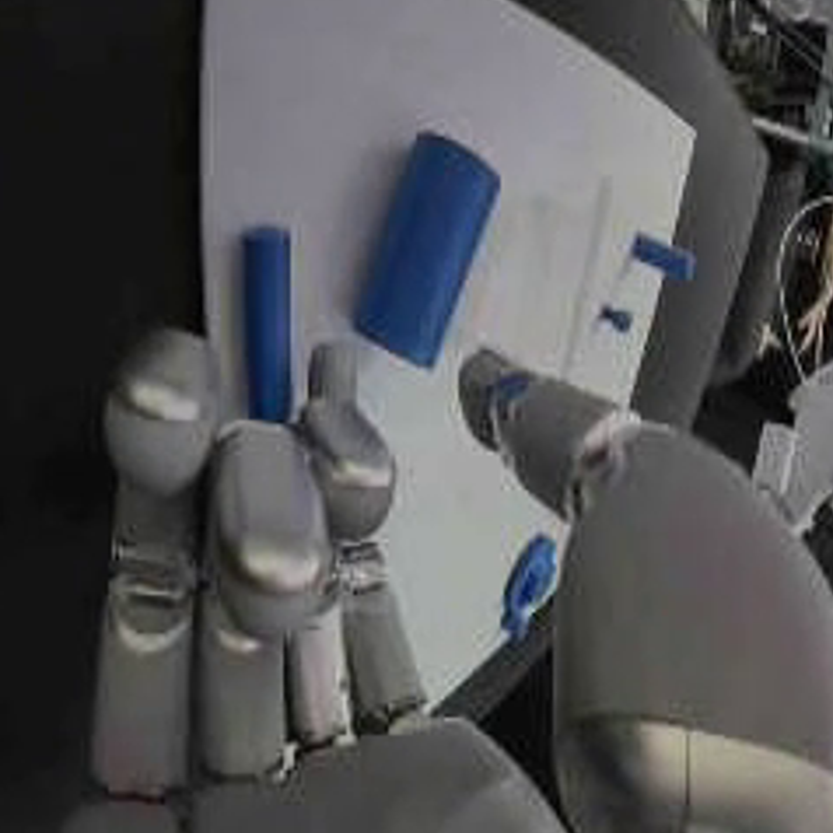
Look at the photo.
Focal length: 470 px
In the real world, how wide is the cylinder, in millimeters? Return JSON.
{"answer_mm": 33}

